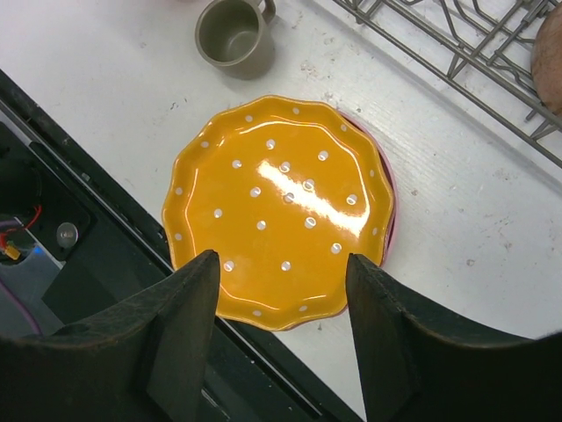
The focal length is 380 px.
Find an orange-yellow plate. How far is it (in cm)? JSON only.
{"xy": [279, 200], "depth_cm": 33.3}
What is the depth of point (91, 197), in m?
0.442
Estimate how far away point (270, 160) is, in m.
0.339
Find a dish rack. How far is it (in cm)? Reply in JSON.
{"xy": [481, 31], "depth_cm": 33.6}
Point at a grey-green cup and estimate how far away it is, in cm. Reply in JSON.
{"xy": [233, 34], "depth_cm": 38.7}
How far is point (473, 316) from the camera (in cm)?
33.5
